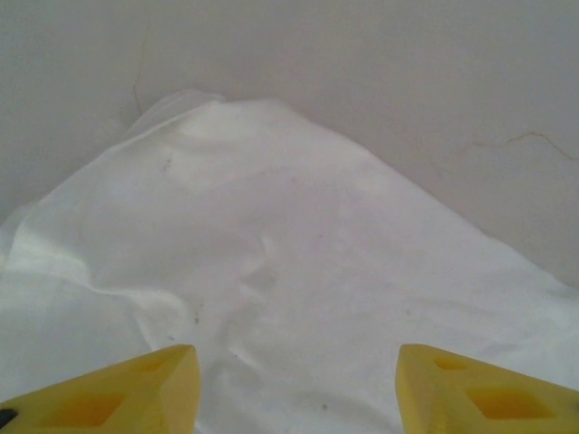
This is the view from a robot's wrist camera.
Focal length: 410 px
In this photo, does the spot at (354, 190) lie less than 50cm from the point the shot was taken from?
yes
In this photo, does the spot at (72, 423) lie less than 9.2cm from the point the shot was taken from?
yes
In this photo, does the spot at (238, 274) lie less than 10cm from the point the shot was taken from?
no
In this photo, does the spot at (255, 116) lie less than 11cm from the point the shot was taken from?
no
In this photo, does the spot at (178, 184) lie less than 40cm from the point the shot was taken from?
yes
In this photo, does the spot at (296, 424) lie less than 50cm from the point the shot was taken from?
yes
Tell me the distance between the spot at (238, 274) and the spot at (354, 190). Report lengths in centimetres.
Estimated: 7.9cm.
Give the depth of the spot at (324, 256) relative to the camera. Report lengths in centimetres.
That's 21.6cm.
